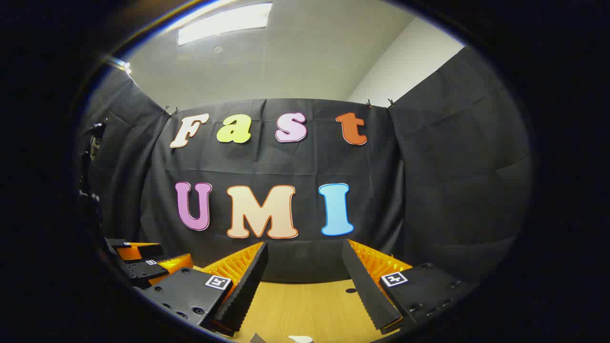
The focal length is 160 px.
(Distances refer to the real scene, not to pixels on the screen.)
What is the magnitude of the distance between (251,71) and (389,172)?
2.15 m

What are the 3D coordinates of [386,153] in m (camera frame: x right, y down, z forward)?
(0.547, -0.165, 0.918)

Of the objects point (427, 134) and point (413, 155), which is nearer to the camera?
point (427, 134)

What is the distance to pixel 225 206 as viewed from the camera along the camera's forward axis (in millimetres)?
725

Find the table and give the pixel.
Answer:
[305, 305]

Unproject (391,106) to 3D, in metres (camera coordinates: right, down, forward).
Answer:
(0.723, -0.645, 1.001)

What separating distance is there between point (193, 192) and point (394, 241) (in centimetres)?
129.0

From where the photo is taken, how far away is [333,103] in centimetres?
100.5

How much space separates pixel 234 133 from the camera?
0.87m

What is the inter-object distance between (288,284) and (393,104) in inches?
64.34

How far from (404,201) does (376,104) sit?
123.1cm

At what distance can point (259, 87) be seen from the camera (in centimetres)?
191.6

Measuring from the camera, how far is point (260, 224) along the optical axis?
730 millimetres

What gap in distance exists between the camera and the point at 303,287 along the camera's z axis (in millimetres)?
639

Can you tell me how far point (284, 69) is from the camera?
158.5 cm

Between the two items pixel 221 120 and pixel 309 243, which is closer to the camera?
pixel 309 243

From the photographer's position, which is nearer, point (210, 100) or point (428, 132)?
point (428, 132)

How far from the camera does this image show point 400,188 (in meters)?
0.86
